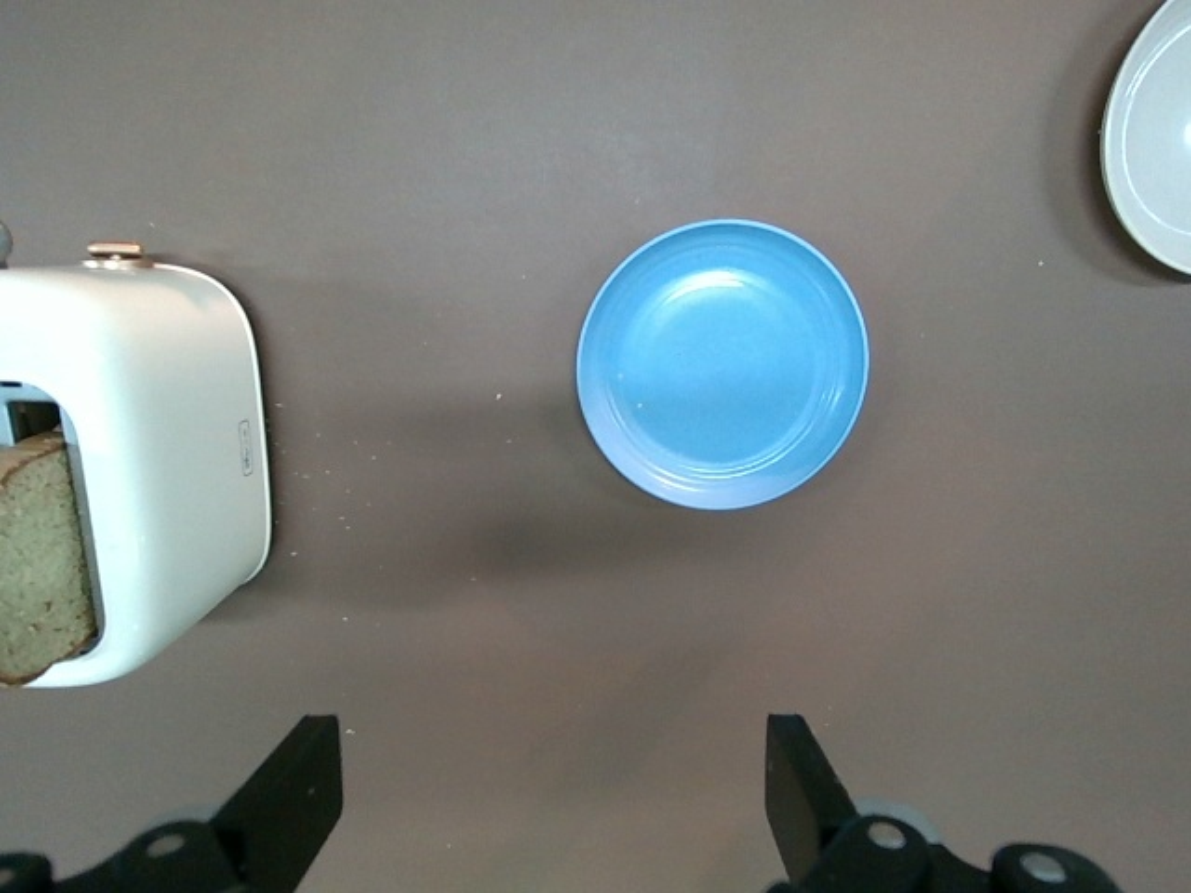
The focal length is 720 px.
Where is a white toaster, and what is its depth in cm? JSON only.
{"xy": [138, 345], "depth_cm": 37.0}
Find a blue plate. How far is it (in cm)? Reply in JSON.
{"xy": [726, 343], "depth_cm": 50.2}
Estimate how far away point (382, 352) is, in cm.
50.5
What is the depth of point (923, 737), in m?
0.594
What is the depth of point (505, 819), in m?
0.606
